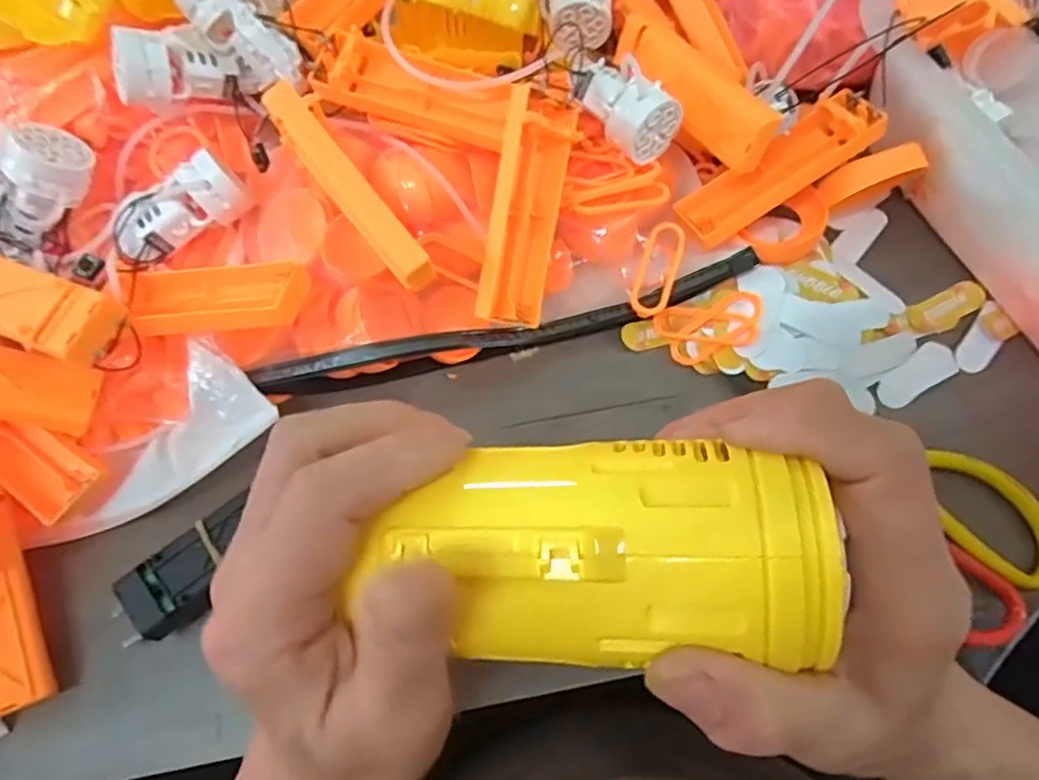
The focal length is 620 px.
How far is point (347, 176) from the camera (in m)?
0.285
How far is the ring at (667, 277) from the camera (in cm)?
34.2
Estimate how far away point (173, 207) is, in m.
0.302
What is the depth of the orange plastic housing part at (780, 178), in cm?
34.5
